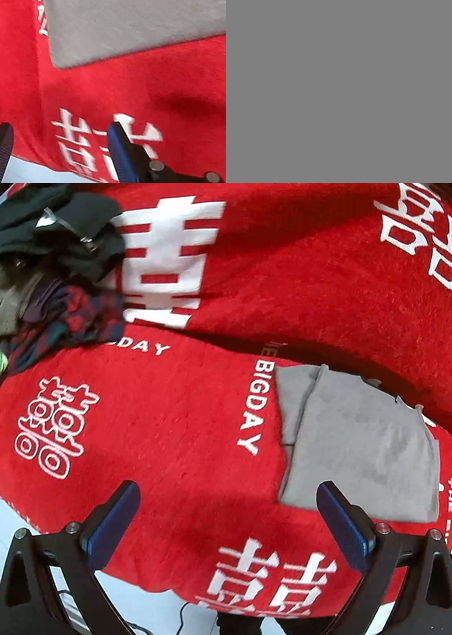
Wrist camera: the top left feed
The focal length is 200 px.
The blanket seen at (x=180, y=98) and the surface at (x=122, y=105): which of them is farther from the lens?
the surface at (x=122, y=105)
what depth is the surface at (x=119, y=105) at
approximately 10.3 in
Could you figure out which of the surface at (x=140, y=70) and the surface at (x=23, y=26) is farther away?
the surface at (x=23, y=26)
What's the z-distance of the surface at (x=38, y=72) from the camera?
approximately 15.4 in
